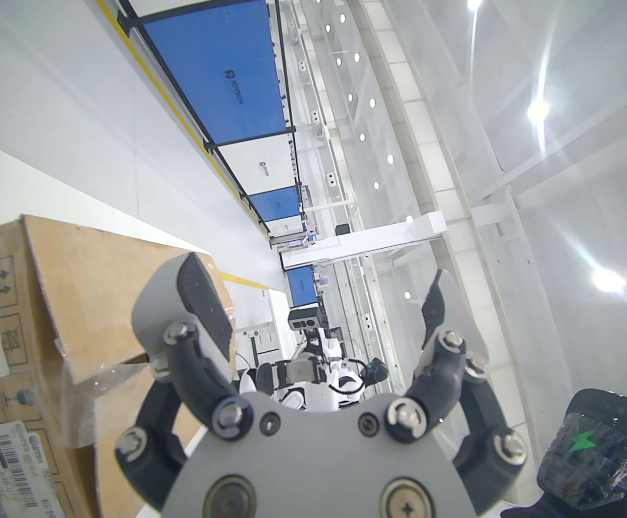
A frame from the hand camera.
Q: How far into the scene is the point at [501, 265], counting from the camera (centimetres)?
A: In camera coordinates, the point at [501, 265] has a depth of 479.1cm.
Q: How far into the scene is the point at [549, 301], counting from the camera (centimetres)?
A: In camera coordinates, the point at [549, 301] has a depth of 394.2cm.
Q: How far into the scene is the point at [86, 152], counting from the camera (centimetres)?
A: In camera coordinates, the point at [86, 152] has a depth of 108.9cm.
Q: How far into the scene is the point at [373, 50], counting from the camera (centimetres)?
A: In camera coordinates, the point at [373, 50] has a depth of 606.5cm.
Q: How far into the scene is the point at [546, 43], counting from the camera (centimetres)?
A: In camera coordinates, the point at [546, 43] has a depth of 290.3cm.
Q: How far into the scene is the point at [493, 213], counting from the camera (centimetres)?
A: In camera coordinates, the point at [493, 213] has a depth of 476.5cm.
